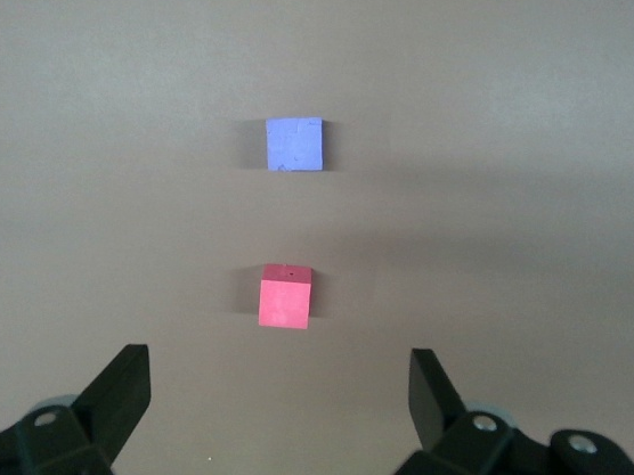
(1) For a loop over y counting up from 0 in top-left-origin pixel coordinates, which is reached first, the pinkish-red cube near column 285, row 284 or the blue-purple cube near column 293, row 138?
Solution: the blue-purple cube
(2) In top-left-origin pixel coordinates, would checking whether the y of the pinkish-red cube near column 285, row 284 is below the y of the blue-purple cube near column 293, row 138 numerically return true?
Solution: no
